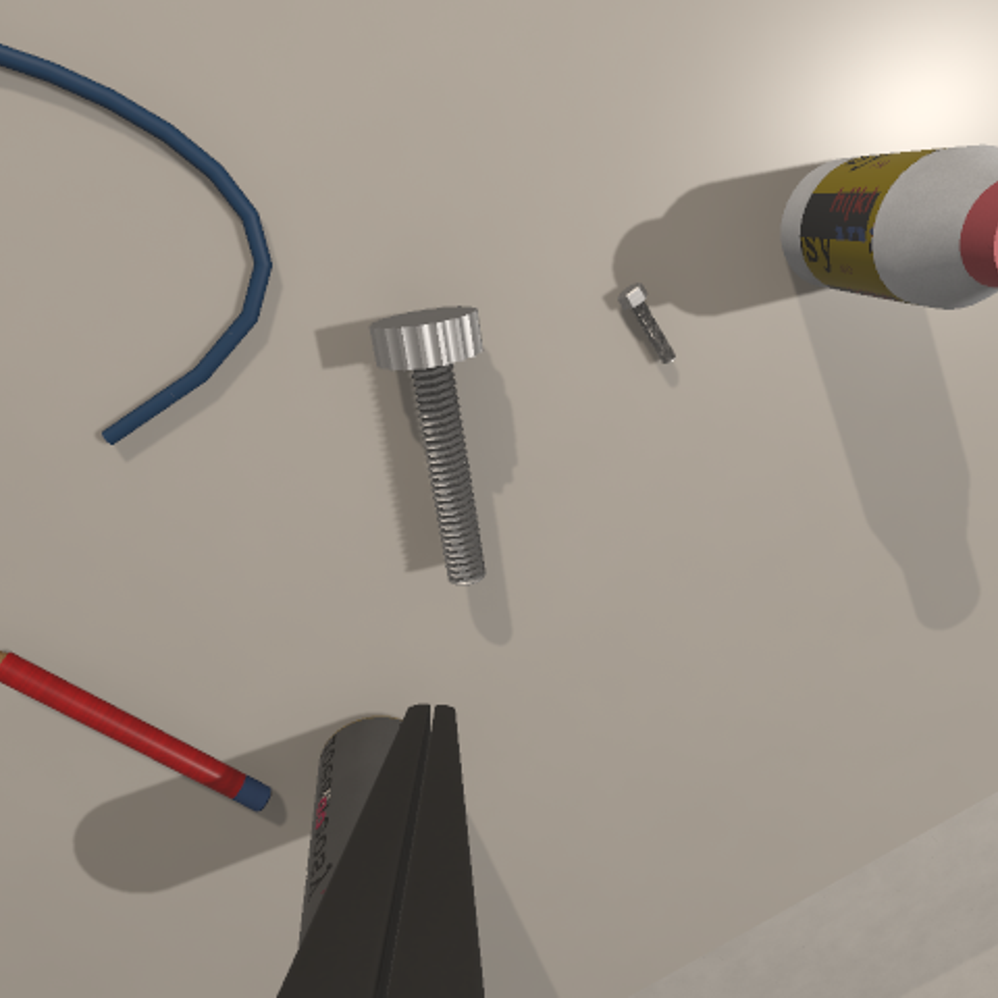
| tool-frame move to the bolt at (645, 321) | Right 0.06 m, up 0.03 m and forward 0.20 m |
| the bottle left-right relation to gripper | Right |
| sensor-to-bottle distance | 0.22 m |
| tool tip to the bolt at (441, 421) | 0.17 m |
